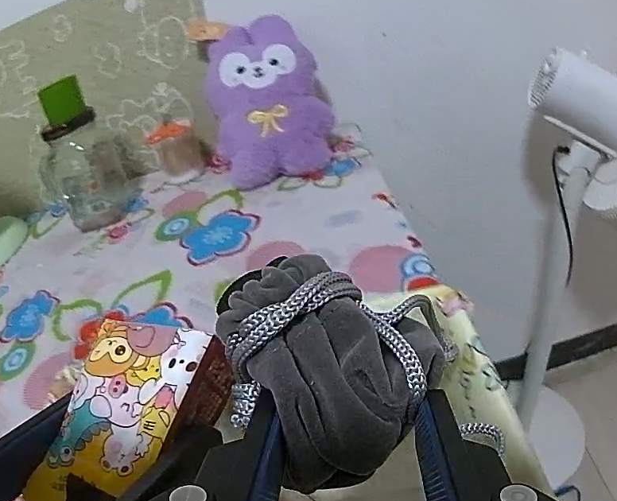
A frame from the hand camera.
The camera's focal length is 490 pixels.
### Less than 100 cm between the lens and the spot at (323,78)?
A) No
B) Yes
B

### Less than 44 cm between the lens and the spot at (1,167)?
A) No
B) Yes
A

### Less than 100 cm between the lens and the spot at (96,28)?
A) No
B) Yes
B

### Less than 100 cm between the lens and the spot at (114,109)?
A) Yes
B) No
A

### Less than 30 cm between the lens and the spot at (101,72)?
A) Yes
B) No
B

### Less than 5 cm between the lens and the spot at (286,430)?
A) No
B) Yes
A

